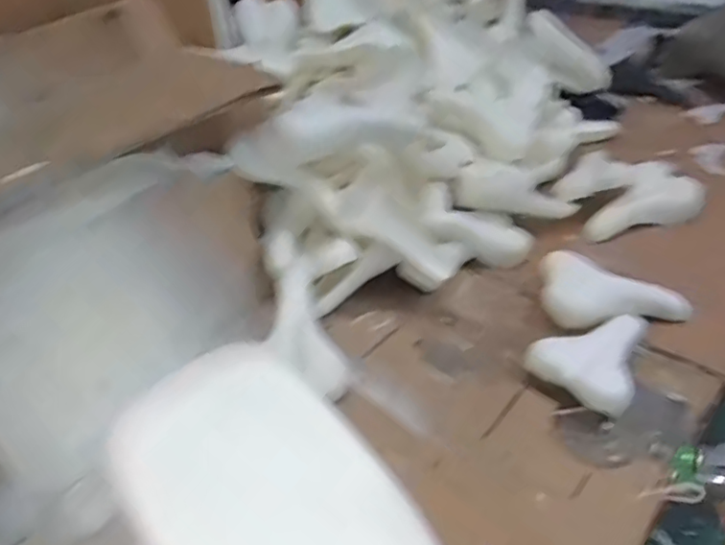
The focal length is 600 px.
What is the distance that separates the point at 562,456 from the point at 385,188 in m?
0.53

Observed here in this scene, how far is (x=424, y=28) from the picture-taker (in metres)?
1.46

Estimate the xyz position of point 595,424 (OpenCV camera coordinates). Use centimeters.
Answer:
(34.9, 22.8, 89.4)

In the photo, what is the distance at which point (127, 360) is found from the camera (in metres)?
0.91

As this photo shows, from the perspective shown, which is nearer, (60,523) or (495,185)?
(60,523)

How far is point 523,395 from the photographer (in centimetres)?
91.2

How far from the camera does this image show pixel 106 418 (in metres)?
0.88

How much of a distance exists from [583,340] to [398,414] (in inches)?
12.56

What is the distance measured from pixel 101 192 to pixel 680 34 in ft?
5.54

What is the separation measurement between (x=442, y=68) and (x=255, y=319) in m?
0.82

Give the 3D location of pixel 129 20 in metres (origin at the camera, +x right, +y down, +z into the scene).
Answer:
(-0.478, -0.518, 1.226)

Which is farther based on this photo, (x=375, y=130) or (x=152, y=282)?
(x=375, y=130)

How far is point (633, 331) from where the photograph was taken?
0.97 meters

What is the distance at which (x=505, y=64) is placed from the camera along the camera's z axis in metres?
1.37

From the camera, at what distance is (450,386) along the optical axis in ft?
3.11

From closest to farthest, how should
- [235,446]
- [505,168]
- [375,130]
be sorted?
[235,446] < [375,130] < [505,168]

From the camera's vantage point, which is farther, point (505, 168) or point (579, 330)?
point (505, 168)

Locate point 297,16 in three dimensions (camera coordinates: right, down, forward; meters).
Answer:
(-0.152, -0.599, 1.396)

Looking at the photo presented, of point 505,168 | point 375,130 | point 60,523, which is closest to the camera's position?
point 60,523

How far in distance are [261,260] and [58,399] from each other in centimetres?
41.1

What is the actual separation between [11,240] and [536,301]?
34.35 inches

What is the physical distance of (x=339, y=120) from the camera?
3.351 ft

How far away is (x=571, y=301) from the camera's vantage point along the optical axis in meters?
1.12
